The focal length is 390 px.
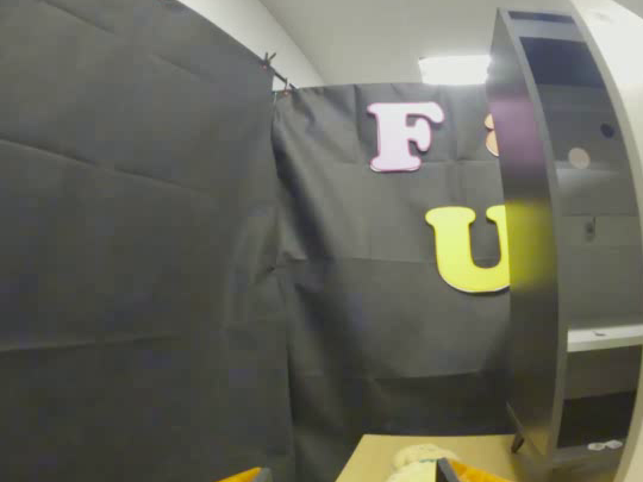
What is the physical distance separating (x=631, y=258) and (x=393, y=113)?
1.107 m

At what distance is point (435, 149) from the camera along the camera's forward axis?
1367mm

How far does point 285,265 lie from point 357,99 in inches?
34.16

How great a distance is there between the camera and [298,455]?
3.681 feet

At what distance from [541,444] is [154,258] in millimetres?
899

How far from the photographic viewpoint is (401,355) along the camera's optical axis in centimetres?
110.3

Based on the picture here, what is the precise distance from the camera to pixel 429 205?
1.263 metres

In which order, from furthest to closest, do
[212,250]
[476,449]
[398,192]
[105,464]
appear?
[398,192], [212,250], [476,449], [105,464]

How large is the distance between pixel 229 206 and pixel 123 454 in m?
0.836

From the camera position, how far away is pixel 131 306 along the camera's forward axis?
29.19 inches

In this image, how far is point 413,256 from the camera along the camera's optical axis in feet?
3.931

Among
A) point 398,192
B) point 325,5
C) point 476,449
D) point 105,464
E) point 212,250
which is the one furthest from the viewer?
point 325,5

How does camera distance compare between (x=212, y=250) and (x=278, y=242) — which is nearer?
(x=212, y=250)

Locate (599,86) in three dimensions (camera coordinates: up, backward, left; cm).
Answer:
(45.3, -68.0, -67.1)

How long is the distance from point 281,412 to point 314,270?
0.553 metres

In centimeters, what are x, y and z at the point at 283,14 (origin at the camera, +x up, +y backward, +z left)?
(216.2, -266.6, 33.8)

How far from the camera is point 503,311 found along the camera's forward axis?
3.511 feet

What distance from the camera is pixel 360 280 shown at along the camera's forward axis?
1207 mm

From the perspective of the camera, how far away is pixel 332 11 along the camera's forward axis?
2596 mm

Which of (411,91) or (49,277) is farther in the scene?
(411,91)

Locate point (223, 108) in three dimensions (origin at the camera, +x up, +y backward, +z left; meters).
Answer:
(0.511, -1.196, 0.334)

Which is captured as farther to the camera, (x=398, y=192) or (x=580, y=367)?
(x=398, y=192)

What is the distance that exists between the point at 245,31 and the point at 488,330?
2.386 meters
